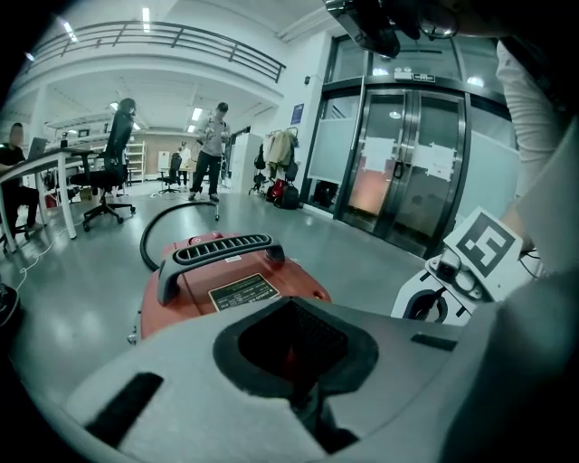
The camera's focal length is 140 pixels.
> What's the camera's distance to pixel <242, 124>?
Approximately 450.1 cm.
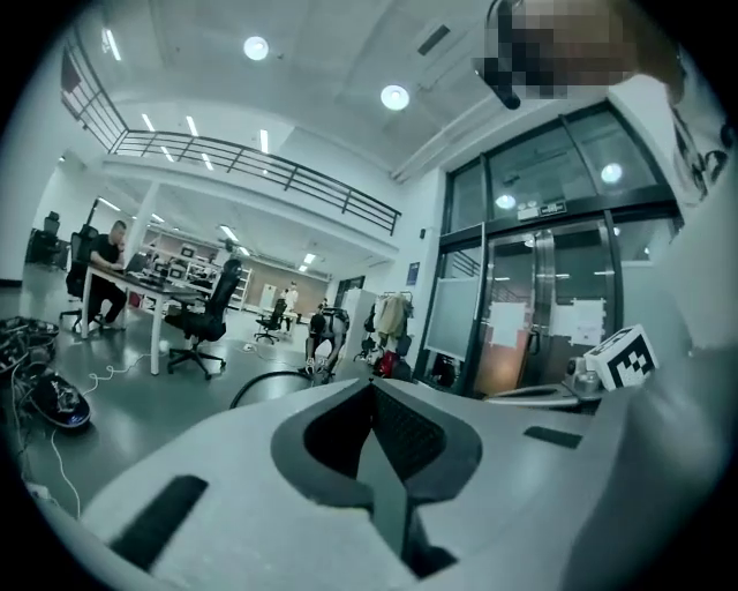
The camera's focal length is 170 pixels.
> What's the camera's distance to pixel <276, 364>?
Approximately 220.3 cm.
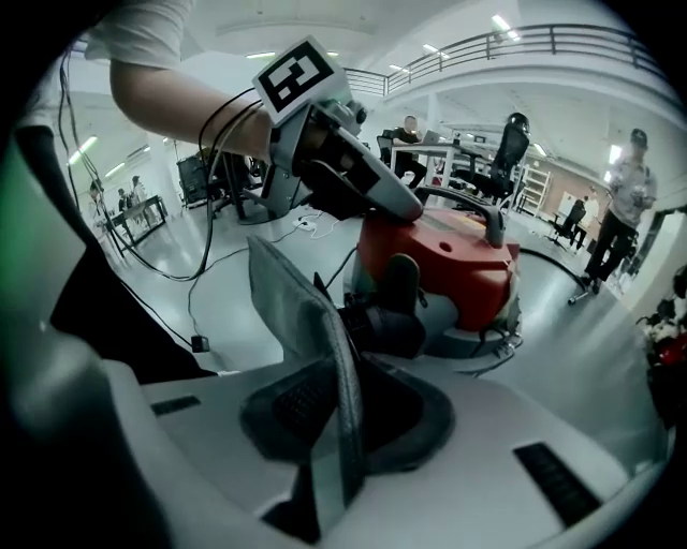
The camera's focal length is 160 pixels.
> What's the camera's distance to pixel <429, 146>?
Approximately 142.8 cm.
